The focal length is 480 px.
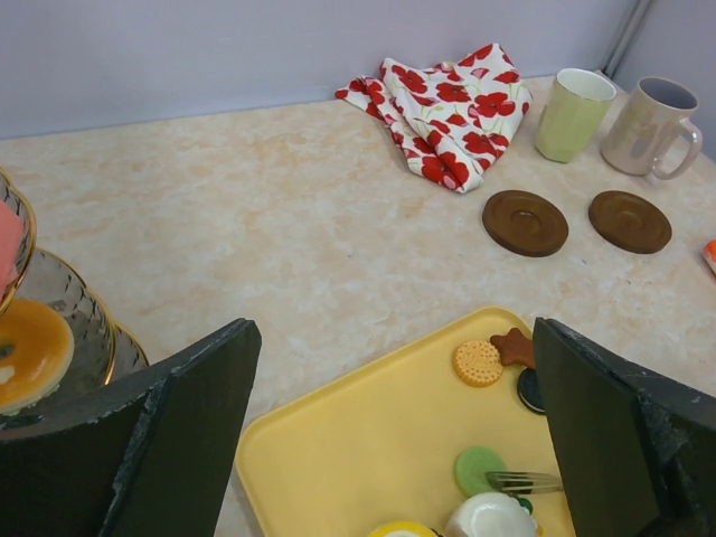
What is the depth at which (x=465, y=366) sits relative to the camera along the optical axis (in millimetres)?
451

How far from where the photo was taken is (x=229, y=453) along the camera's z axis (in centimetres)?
12.6

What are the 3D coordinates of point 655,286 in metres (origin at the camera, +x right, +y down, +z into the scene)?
(0.359, 0.022, 0.556)

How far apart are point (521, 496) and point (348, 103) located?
0.59 metres

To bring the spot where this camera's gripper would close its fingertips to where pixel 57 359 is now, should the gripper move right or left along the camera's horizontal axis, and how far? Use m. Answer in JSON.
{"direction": "left", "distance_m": 0.186}

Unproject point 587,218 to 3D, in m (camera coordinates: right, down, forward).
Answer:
(0.308, -0.067, 0.624)

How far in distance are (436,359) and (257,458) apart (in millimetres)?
183

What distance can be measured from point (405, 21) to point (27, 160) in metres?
0.54

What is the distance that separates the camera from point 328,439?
40.7 centimetres

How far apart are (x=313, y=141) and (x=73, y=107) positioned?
0.31m

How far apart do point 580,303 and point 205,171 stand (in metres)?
0.48

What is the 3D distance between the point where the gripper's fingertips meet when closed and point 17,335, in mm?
253

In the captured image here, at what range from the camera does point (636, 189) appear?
2.220 feet

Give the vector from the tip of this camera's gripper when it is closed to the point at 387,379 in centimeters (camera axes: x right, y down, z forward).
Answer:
(1.7, 8.4, 29.9)

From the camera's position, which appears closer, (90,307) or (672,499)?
(672,499)

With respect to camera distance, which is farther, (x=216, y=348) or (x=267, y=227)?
(x=267, y=227)

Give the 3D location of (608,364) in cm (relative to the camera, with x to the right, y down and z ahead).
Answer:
(5.4, 2.1, 10.0)

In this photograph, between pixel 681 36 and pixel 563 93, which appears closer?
pixel 563 93

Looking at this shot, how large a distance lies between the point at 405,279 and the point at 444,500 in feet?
0.76

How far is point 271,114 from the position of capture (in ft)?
2.32

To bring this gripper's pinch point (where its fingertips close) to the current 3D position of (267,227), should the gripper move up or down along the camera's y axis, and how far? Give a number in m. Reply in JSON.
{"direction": "up", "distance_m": 0.066}

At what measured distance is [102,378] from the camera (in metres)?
0.30

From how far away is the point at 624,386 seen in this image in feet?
0.29

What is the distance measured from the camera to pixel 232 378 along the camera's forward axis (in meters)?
0.13

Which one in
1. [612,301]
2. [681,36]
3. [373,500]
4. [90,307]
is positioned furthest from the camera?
[681,36]

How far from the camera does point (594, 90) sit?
25.30 inches

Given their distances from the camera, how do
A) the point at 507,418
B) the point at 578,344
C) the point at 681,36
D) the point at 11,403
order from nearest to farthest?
the point at 578,344, the point at 11,403, the point at 507,418, the point at 681,36
